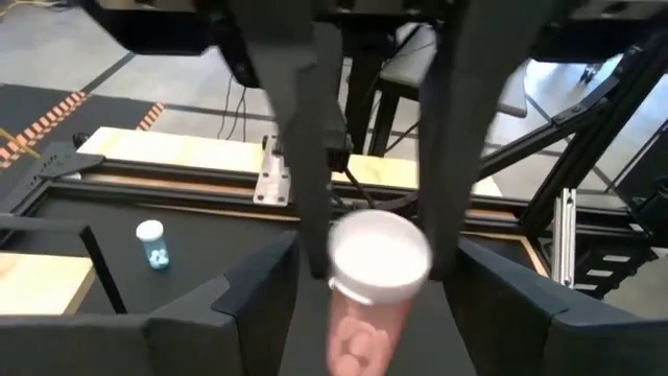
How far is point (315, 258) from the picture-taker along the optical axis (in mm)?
86

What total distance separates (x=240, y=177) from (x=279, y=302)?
0.470 metres

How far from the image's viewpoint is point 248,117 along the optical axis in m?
2.319

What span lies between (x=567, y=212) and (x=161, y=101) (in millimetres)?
2458

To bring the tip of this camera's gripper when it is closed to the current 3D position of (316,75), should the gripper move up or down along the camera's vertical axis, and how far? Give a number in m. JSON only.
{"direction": "up", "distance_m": 0.047}

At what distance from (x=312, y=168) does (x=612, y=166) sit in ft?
9.771

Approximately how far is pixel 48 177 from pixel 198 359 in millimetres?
570

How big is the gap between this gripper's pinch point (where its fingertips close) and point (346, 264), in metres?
0.029

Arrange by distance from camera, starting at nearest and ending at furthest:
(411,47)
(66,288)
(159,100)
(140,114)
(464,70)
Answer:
(464,70) < (66,288) < (411,47) < (140,114) < (159,100)

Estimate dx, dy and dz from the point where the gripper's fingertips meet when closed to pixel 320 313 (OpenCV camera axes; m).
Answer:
(-0.029, 0.125, 0.287)

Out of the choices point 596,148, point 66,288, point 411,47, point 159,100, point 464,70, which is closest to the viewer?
point 464,70

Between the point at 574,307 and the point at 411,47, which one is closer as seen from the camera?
the point at 574,307

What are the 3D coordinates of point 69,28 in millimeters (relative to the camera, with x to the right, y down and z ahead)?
(-2357, -1433, 2948)

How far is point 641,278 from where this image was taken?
1.646 m

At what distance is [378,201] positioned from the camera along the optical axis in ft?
1.769

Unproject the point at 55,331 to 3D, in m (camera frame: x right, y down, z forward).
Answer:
(-0.029, 0.015, 0.035)

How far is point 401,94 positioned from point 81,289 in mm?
767

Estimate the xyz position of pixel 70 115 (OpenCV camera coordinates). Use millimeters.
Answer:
(-1599, -456, 2007)

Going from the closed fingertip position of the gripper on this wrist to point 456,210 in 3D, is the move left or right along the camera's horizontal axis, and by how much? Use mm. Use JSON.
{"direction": "right", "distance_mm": 20}

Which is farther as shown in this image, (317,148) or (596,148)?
(596,148)

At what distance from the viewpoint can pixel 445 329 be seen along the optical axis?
40.4 cm

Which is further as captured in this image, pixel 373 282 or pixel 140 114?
pixel 140 114

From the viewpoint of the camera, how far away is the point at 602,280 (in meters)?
0.607

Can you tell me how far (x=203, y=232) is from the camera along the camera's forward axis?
1.517ft

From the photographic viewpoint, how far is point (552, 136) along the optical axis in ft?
1.412

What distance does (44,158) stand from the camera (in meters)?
0.501

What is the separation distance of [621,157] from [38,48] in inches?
176.16
